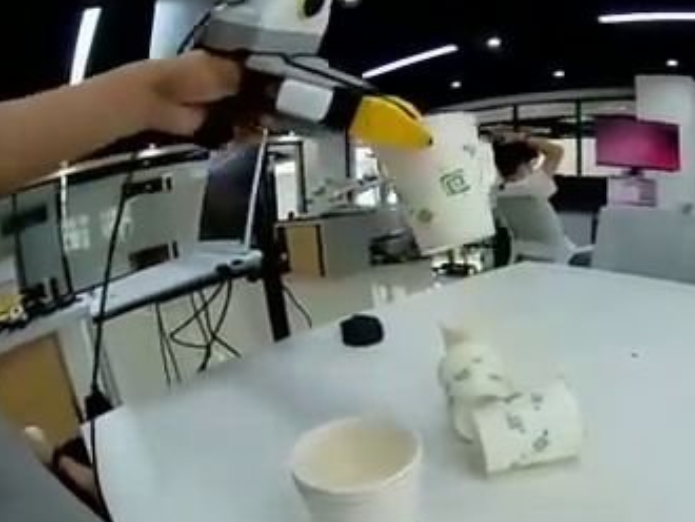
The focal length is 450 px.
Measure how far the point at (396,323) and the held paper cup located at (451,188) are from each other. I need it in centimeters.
51.6 cm
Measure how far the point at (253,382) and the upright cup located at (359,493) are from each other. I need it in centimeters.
42.4 cm
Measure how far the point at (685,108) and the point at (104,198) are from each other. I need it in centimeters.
717.4 cm
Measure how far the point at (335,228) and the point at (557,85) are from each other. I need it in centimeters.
325.2 cm
